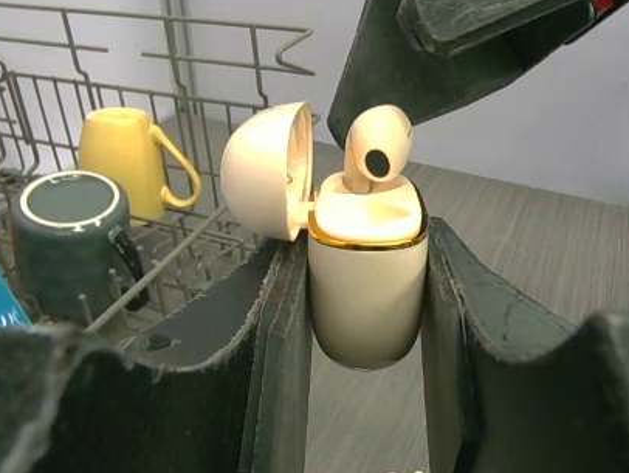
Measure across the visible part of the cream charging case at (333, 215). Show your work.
Physical size ≈ 5.2 cm
Edges: (264, 111), (416, 339)
Size in pixels = sqrt((416 - 264)^2 + (339 - 111)^2) = 274 px
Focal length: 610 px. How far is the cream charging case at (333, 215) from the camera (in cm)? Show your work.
Depth = focal length * physical size / size in pixels = 610 * 5.2 / 274 = 11.6 cm
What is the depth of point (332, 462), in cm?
41.6
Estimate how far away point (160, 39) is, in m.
0.928
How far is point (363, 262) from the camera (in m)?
0.106
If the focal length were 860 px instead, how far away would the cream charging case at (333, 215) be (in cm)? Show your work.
Depth = focal length * physical size / size in pixels = 860 * 5.2 / 274 = 16.3 cm
